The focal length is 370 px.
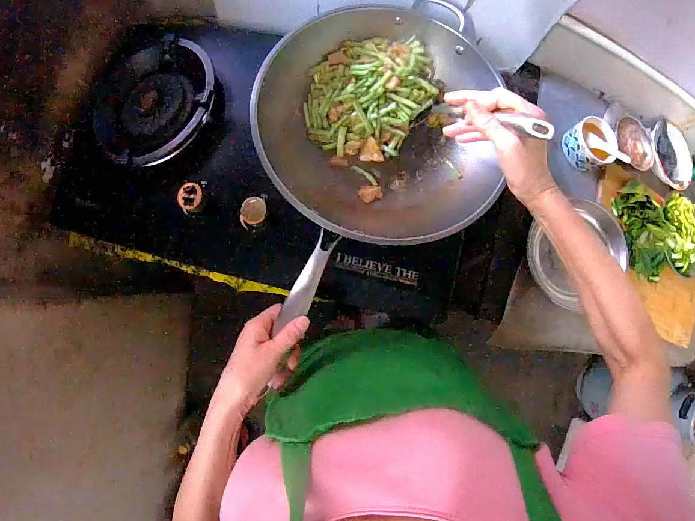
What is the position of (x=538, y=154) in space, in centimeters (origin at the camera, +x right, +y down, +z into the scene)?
(17.7, -10.1, 30.4)

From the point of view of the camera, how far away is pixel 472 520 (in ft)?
0.52

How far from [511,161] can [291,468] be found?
30.5 cm

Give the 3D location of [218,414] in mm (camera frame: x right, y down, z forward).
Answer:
(-132, 152, 332)

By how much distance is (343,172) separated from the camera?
0.52m

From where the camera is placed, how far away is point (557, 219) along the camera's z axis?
0.30m

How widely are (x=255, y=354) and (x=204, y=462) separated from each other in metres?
0.13

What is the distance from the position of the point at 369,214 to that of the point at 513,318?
0.906 feet

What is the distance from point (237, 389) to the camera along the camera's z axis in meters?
0.34

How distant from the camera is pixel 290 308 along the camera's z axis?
399mm

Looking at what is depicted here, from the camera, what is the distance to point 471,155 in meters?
0.51

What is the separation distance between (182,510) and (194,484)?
0.04 metres

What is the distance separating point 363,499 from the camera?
0.613 feet

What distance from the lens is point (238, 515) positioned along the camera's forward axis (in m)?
0.20

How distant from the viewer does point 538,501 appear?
0.16 metres

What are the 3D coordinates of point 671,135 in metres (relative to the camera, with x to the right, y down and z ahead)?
(0.679, -0.277, 0.522)
